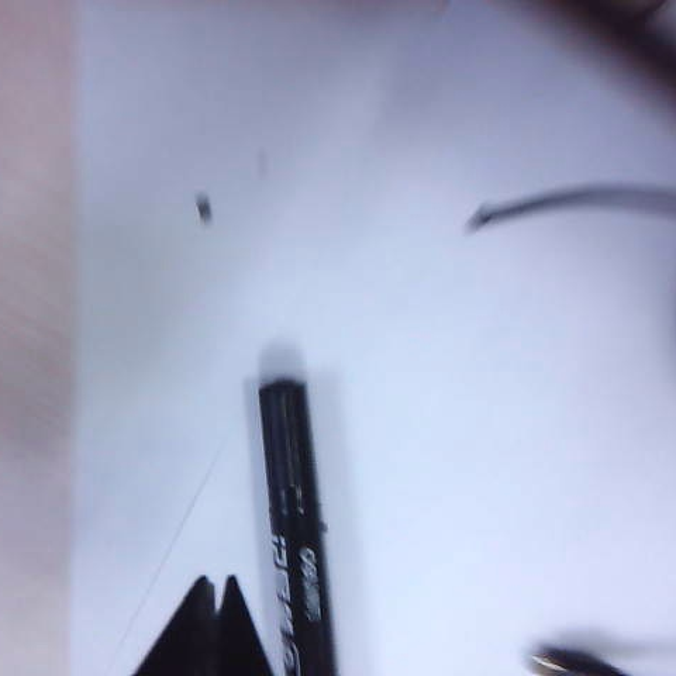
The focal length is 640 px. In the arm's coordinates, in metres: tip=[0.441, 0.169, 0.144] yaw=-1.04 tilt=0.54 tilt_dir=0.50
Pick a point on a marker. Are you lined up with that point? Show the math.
Marker: pixel (296, 527)
Where the gripper would land: (251, 447)
Offset right in the image ≈ 0.014 m
Offset up in the image ≈ -0.021 m
Image right, in the arm's axes = (cos(yaw), sin(yaw)) = (cos(-1.04), sin(-1.04)) = (0.506, -0.862)
Image up, in the arm's axes = (-sin(yaw), cos(yaw)) = (0.862, 0.506)
Move = offset right × image right + offset up × image up = 0.014 × (0.506, -0.862) + (-0.021) × (0.862, 0.506) = (-0.011, -0.023) m
Target = tip + move = (0.441, 0.169) + (-0.011, -0.023) = (0.430, 0.146) m
Distance to move = √((-0.011)² + (-0.023)²) = 0.025 m
Lined up (within 0.02 m)? 0.025 ≥ 0.02, so no
